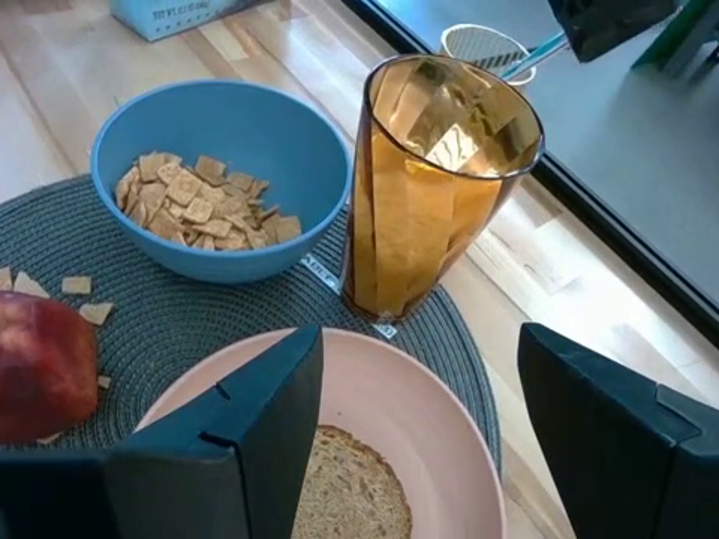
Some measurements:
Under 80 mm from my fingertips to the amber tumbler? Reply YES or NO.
NO
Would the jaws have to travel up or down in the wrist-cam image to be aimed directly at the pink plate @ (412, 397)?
down
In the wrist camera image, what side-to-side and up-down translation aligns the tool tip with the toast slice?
34 mm to the left, 152 mm down
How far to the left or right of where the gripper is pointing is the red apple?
167 mm to the left
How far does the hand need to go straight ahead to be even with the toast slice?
about 113 mm
